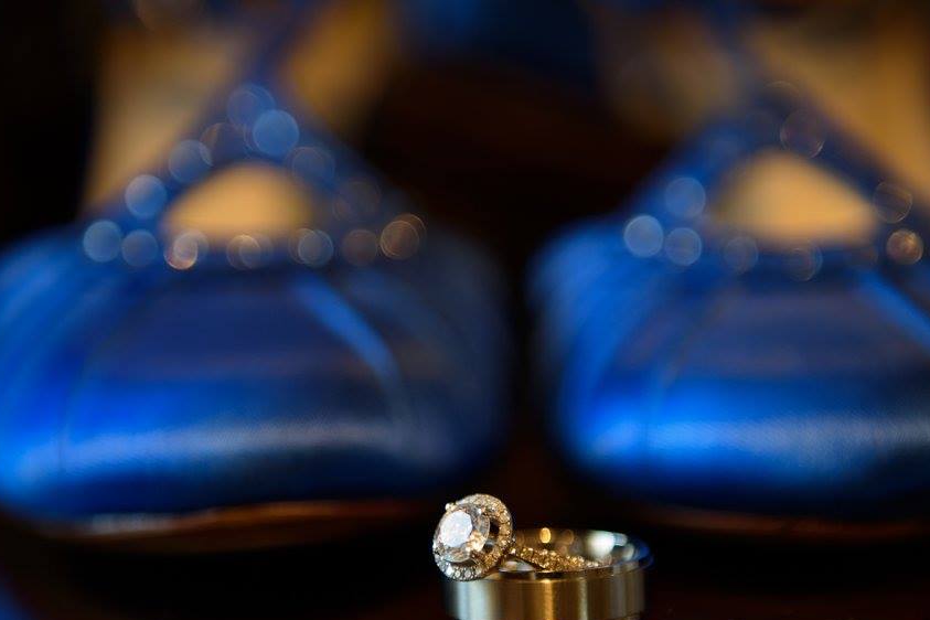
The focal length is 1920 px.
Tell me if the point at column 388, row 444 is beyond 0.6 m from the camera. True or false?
false
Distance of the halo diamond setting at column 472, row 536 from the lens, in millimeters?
Somewhere near 216 mm.
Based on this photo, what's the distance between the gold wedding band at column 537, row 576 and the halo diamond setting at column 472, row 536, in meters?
I'd say 0.009 m.
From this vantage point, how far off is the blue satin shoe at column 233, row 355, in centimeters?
Around 24.0 cm.
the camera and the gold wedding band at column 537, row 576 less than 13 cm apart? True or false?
false
